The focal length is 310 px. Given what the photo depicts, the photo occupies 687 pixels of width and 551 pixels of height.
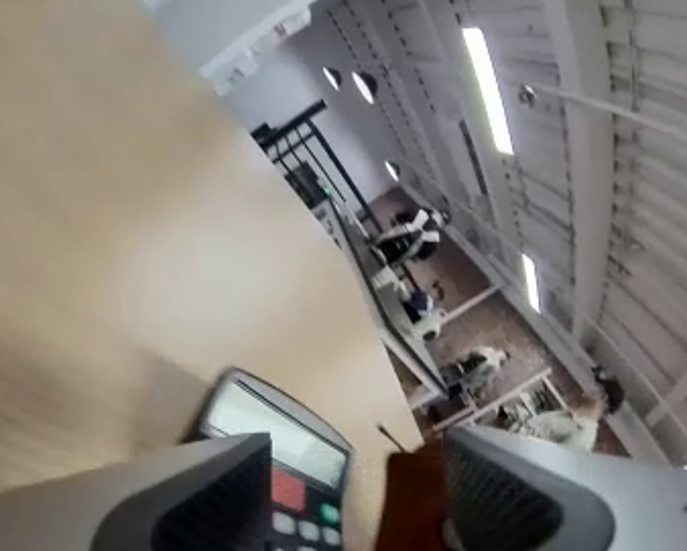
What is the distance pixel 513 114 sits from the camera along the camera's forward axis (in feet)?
10.270

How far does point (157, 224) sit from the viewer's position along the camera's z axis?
9.31 inches

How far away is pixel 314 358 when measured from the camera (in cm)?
36.6

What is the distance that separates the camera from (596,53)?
58.07 inches

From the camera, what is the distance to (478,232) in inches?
204.97

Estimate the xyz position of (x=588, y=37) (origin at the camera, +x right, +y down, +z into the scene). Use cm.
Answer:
(162.9, -162.7, 140.0)

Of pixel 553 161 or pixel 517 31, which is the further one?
pixel 553 161

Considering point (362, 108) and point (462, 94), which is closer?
point (462, 94)

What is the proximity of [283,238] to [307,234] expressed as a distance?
0.685 ft

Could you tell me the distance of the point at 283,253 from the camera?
49.6 centimetres

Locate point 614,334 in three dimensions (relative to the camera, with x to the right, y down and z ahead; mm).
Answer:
(3996, 855, 3556)

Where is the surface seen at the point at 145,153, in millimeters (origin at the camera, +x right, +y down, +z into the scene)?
(-203, -126, 273)

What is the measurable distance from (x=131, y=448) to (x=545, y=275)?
17.533 ft

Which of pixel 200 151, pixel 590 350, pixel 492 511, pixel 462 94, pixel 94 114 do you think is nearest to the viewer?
pixel 492 511

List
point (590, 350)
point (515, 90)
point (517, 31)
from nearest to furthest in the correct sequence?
point (517, 31), point (515, 90), point (590, 350)

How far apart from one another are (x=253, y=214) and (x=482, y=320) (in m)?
4.933

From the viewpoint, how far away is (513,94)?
287.8 cm

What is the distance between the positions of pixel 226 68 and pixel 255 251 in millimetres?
1828

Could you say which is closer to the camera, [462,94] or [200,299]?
[200,299]

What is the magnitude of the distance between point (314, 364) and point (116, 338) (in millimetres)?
240

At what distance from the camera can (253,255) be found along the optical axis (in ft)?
1.258

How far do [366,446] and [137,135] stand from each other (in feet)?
1.443

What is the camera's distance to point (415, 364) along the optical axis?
137.0cm
